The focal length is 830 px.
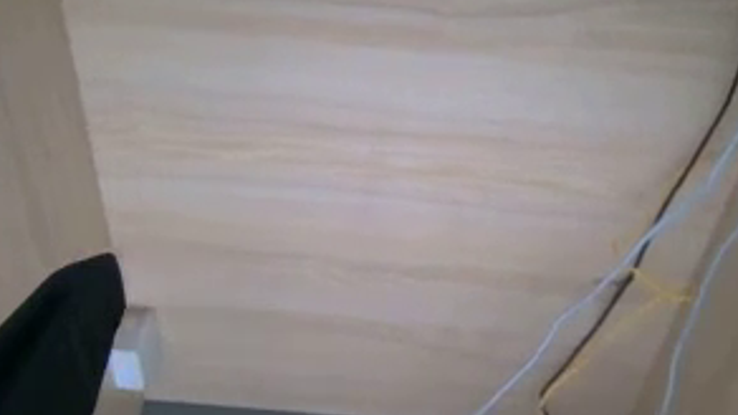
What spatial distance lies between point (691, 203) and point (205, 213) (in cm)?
59.7

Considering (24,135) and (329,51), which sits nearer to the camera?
(24,135)

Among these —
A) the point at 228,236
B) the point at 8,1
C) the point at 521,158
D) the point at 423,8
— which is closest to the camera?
the point at 8,1

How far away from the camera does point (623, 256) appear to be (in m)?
1.076

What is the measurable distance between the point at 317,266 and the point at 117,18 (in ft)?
1.296

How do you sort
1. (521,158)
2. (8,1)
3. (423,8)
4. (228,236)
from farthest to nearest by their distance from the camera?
(228,236), (521,158), (423,8), (8,1)

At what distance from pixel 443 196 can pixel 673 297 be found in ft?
1.132

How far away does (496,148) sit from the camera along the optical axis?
3.254ft

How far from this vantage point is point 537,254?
1087 millimetres

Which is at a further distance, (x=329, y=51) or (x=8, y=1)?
(x=329, y=51)

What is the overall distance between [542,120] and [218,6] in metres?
0.371

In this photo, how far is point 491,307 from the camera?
45.20 inches

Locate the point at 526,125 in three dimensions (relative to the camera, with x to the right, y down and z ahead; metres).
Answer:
(0.179, -0.089, 0.970)

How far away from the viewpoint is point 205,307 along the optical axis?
1186 mm

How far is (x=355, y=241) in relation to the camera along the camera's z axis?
109.2cm

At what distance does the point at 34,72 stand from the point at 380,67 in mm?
351

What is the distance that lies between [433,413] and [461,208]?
0.412 metres

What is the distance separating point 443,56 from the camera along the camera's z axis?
927 mm

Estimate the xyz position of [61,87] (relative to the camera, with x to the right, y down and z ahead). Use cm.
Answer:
(-32.9, -12.5, 93.1)

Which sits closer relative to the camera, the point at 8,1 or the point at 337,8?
the point at 8,1

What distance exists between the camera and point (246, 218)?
3.553 ft

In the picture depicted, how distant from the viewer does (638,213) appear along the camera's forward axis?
103.4 cm

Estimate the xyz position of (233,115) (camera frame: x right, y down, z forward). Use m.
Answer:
(-0.155, -0.102, 0.989)
